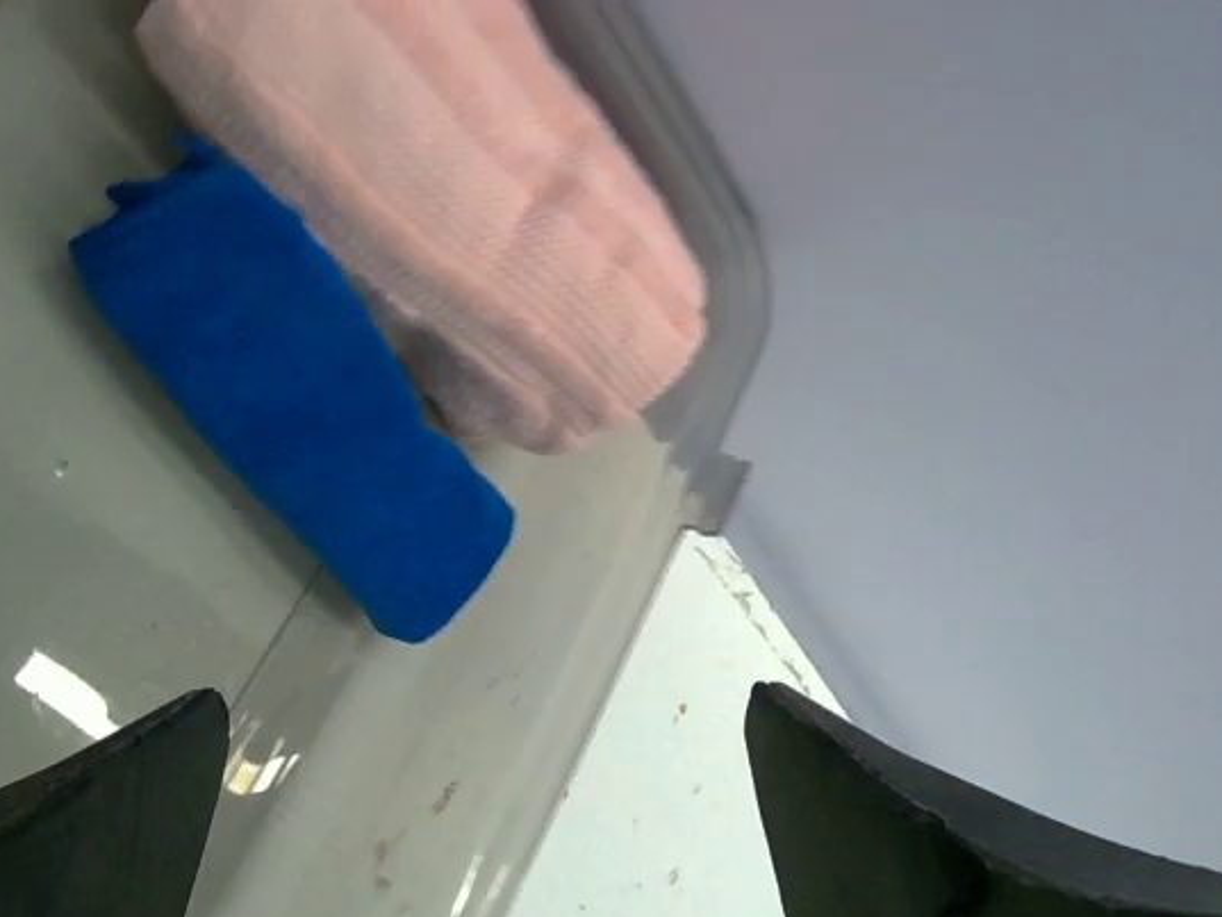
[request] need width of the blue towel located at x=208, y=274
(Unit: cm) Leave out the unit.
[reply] 6.0
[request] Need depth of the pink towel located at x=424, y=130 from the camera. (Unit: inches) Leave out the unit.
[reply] 9.7
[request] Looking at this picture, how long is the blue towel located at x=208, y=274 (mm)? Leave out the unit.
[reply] 157
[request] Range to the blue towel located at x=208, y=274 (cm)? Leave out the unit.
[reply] 24.2
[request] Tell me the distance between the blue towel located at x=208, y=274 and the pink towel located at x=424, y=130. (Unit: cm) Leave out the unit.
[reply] 7.2
